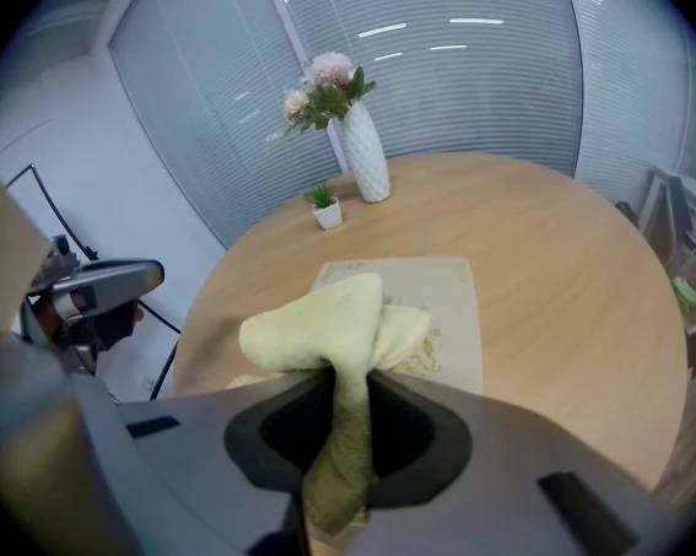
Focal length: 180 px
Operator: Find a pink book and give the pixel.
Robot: Not in view.
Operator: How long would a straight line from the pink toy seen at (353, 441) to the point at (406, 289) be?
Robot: Pink toy not found.
